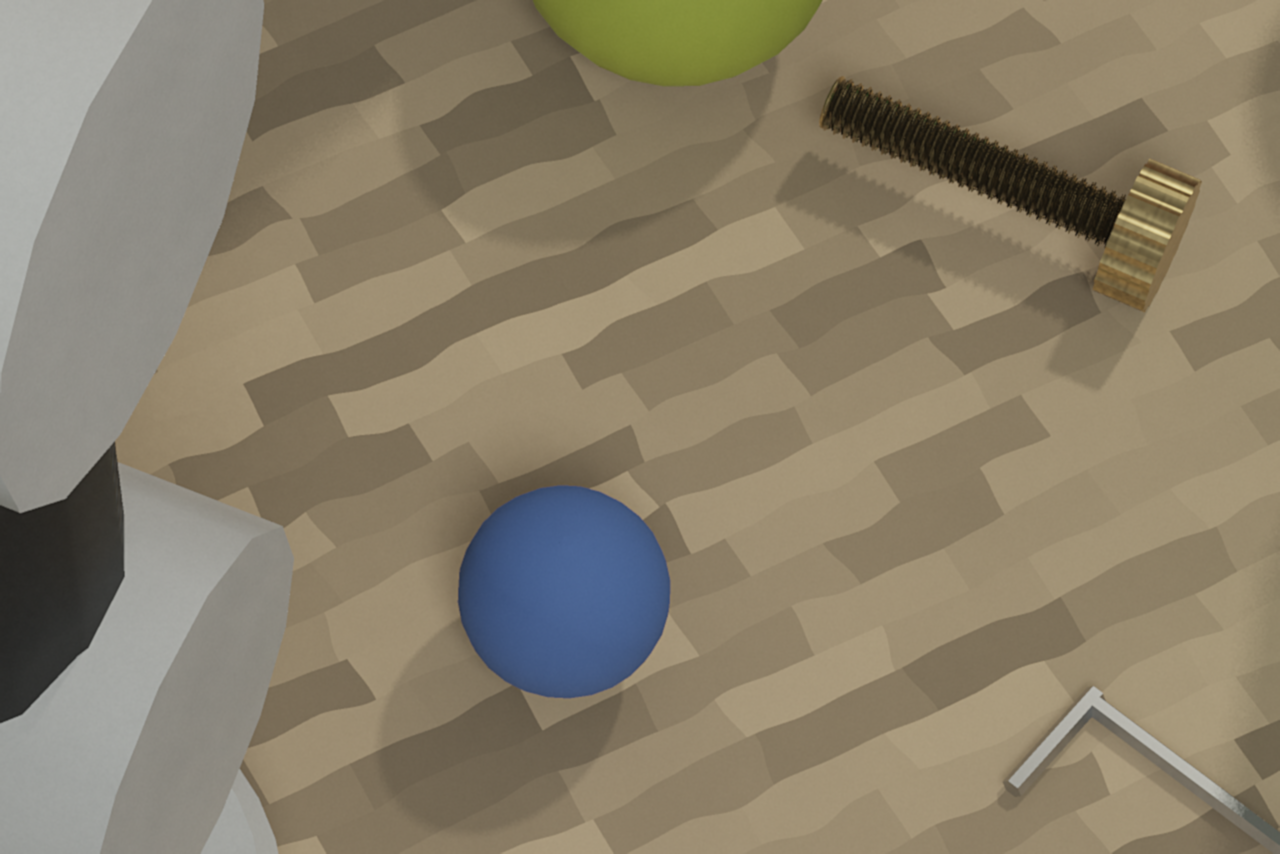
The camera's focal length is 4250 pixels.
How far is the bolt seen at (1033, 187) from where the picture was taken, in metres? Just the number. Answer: 0.847
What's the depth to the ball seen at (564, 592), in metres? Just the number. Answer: 0.773
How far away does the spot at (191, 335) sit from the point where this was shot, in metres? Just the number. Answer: 0.840
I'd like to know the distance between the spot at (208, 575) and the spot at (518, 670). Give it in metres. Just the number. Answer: 0.158
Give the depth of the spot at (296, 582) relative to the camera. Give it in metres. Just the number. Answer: 0.814
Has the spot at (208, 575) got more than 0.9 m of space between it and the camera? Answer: No.
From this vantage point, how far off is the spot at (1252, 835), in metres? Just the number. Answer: 0.794
